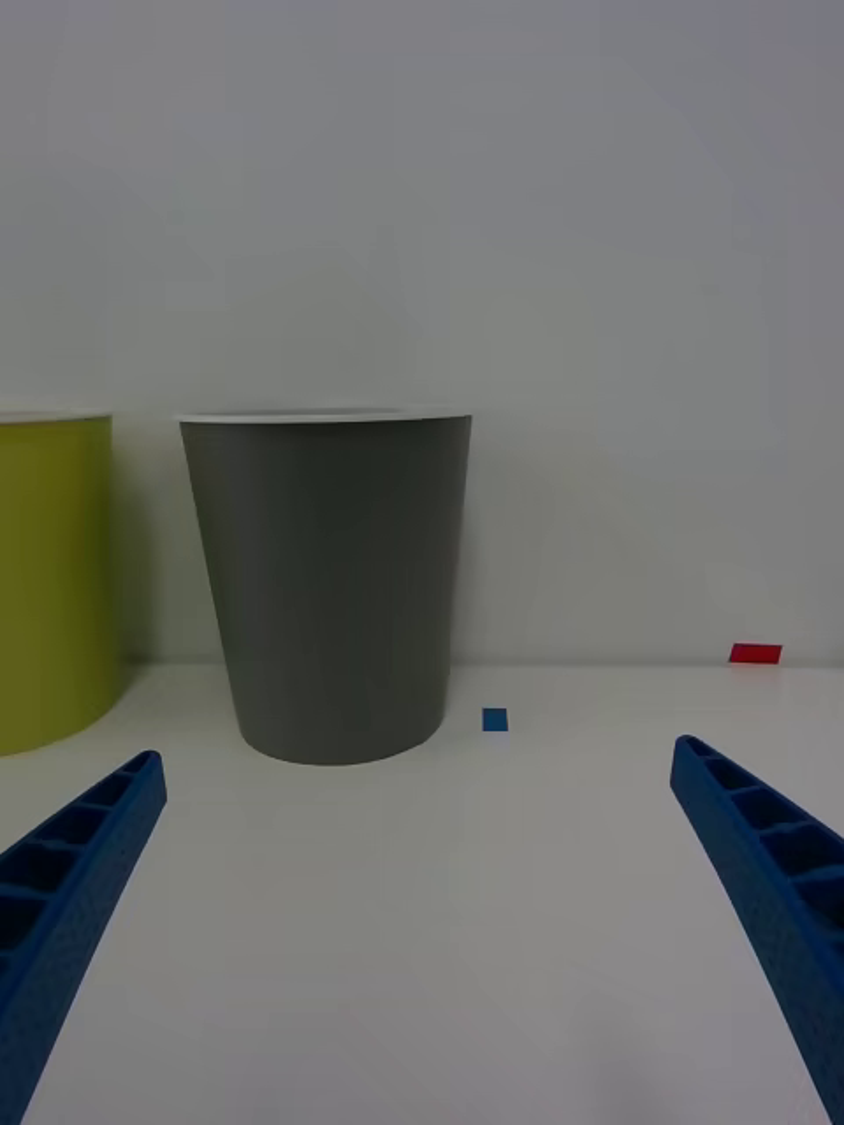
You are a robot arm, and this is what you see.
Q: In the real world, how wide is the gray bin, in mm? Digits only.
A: 163
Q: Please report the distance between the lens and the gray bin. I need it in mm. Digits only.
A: 415
